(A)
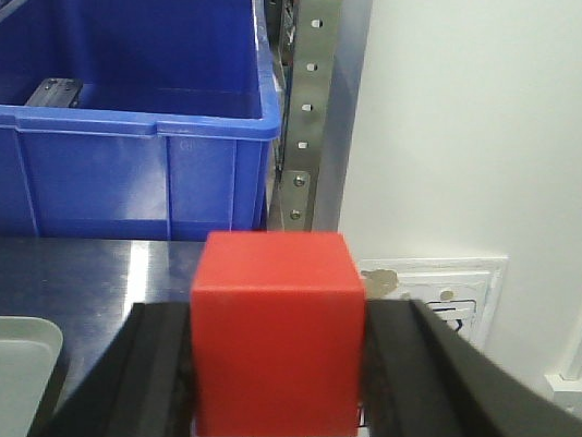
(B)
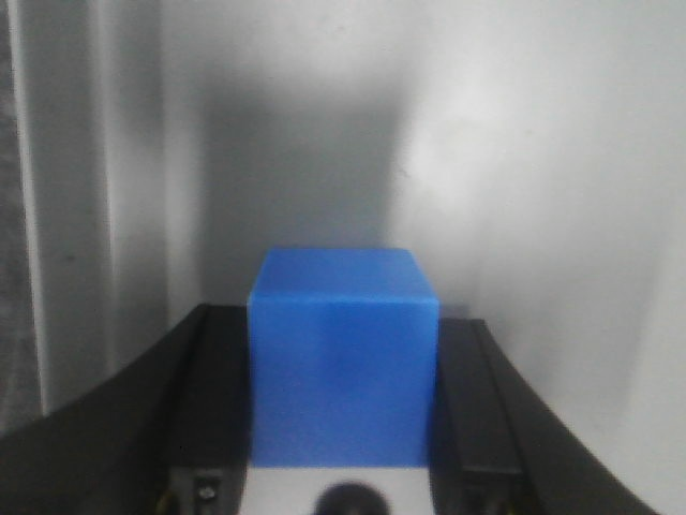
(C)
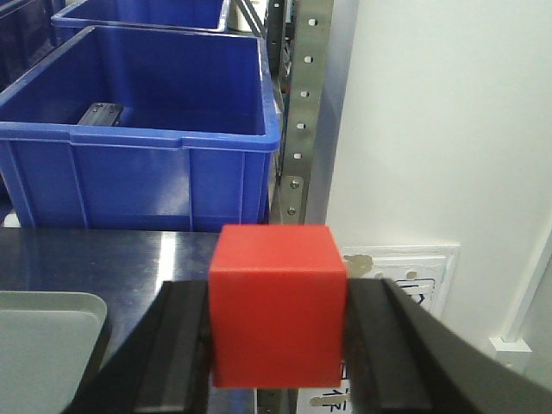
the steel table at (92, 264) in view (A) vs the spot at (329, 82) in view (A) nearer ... The steel table at (92, 264) in view (A)
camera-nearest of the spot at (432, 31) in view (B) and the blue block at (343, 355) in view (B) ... The blue block at (343, 355) in view (B)
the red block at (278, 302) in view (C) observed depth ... 10 centimetres
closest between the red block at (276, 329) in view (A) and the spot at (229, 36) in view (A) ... The red block at (276, 329) in view (A)
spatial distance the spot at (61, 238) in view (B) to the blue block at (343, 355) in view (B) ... 7 centimetres
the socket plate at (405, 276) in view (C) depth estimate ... 90 centimetres
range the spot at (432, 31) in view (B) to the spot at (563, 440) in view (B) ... 9 centimetres
